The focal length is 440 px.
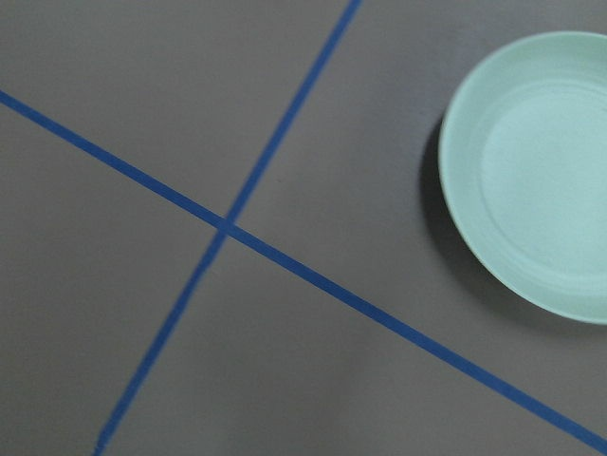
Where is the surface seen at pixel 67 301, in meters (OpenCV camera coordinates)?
(-0.202, 0.064, 0.374)

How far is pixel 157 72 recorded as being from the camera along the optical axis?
399 mm

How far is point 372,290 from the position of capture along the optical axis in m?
0.366

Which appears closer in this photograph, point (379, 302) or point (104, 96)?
point (379, 302)

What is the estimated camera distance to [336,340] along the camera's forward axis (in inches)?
14.25

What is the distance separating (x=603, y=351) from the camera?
0.352m

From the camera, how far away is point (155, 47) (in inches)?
15.88

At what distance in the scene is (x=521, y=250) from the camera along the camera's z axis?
354 millimetres

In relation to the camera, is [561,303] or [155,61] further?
[155,61]

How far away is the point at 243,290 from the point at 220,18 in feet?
0.820

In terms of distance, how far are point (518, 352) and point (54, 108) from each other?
1.496ft

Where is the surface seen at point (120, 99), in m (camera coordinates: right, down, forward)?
(-0.166, -0.115, 0.397)

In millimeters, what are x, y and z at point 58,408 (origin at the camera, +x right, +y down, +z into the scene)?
(-204, 152, 362)

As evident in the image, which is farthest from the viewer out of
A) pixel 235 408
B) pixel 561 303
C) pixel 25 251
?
pixel 25 251

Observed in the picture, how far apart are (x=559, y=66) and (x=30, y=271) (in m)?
0.483

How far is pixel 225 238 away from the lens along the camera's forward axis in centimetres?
37.6

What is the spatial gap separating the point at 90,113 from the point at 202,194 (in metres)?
0.130

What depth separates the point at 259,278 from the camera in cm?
37.1

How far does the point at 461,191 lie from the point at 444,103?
8.6 cm

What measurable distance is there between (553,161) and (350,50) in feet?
0.650

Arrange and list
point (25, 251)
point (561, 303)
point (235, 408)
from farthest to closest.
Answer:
point (25, 251) → point (235, 408) → point (561, 303)

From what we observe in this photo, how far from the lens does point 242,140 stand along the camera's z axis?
387 mm
